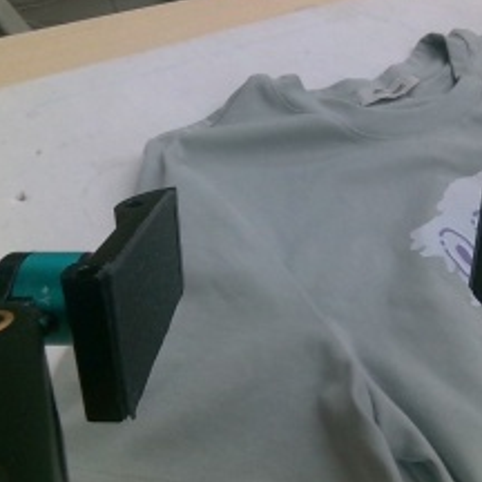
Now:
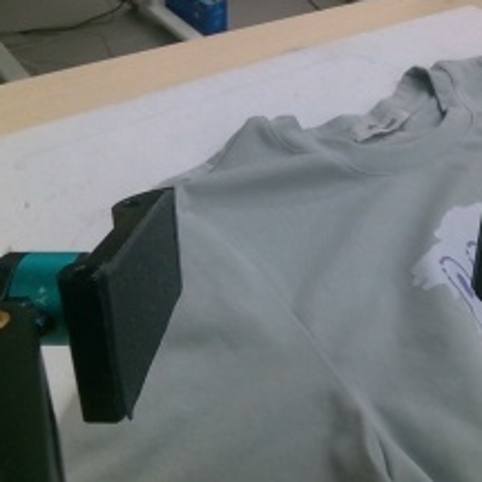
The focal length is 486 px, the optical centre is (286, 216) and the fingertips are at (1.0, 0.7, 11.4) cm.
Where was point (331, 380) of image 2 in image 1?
[322, 330]
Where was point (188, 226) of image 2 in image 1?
[182, 179]
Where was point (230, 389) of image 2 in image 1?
[223, 336]
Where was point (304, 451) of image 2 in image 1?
[293, 397]
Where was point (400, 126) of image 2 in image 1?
[408, 91]
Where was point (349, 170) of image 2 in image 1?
[349, 133]
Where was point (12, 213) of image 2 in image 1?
[24, 159]
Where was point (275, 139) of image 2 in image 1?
[277, 98]
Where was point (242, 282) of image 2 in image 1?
[236, 235]
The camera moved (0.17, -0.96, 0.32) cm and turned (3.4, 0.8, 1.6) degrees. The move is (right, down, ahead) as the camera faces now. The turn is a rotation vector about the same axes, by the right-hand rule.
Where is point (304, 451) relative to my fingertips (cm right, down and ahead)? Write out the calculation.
Same point in image 1: (293, 397)
Lens distortion: too large to triangulate
Depth by eye ~ 18.9 cm
Right of the camera = (x - centre x) * depth / focal length = (304 - 286) * 18.9 / 486 = 0.7 cm
Down from the camera = (y - centre y) * depth / focal length = (451 - 216) * 18.9 / 486 = 9.1 cm
From the fingertips = (right, down, depth) - fingertips = (0.7, 9.1, 18.9) - (1.0, 0.7, 11.4) = (-0.3, 8.4, 7.5) cm
Between the fingers? no
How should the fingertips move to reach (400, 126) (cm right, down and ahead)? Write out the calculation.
Same point in image 1: (408, 91)
Lens distortion: small
Corrected for the turn = (408, 91) rotated by (-3.4, -0.8, -1.6) degrees = (396, 118)
Disparity in y = 118 - 126 = -8 px, too small to triangulate
Depth by eye ~ 35.8 cm
Right of the camera = (x - centre x) * depth / focal length = (400 - 286) * 35.8 / 486 = 8.4 cm
Down from the camera = (y - centre y) * depth / focal length = (126 - 216) * 35.8 / 486 = -6.6 cm
From the fingertips = (right, down, depth) - fingertips = (8.4, -6.6, 35.8) - (1.0, 0.7, 11.4) = (7.4, -7.3, 24.4) cm
Between the fingers? no
